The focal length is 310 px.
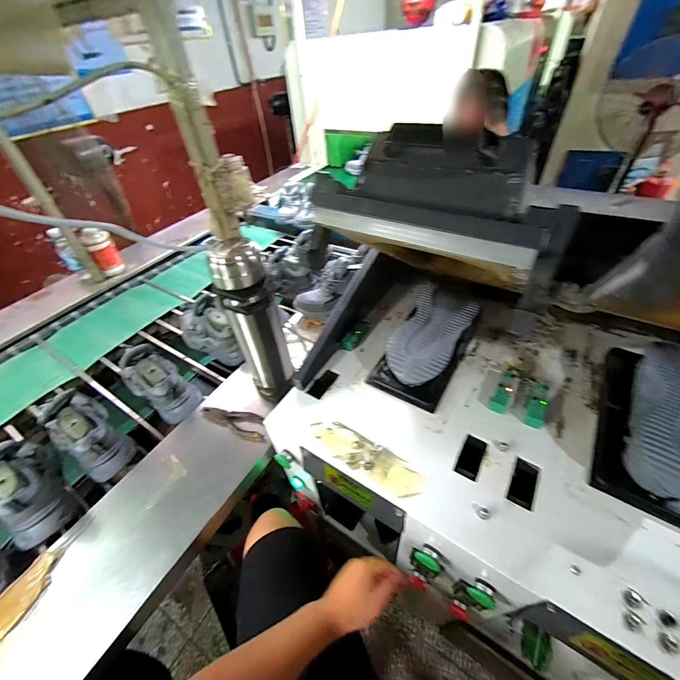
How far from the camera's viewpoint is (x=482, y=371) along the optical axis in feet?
2.09

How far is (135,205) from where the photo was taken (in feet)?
7.63

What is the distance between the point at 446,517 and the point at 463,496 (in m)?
0.04

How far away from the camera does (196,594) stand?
106.2cm

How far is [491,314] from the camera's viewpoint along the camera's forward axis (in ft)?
2.41

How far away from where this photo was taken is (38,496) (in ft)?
1.99

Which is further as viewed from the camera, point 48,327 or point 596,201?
point 48,327

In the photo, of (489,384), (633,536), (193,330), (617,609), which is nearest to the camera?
(617,609)

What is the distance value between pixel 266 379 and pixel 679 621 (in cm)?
73.9

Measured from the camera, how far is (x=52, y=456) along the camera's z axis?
738mm

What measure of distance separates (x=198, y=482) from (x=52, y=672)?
1.011 ft

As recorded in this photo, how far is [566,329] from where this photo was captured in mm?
708

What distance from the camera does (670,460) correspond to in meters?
0.40

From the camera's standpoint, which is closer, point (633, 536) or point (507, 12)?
point (633, 536)

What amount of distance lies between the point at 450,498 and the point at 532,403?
232 mm

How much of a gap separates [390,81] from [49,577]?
7.760ft

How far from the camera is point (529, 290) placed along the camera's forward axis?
345mm

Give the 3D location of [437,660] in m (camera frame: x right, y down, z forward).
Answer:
(0.293, 0.962, 0.939)

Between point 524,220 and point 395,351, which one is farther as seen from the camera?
point 395,351

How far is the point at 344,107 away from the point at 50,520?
2.24 meters

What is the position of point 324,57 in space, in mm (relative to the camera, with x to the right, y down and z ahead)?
(-87, -1584, 1752)

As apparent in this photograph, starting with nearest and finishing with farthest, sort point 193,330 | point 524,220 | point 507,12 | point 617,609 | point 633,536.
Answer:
point 524,220, point 617,609, point 633,536, point 193,330, point 507,12

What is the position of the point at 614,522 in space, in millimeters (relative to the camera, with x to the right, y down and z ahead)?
(387, 257, 442)
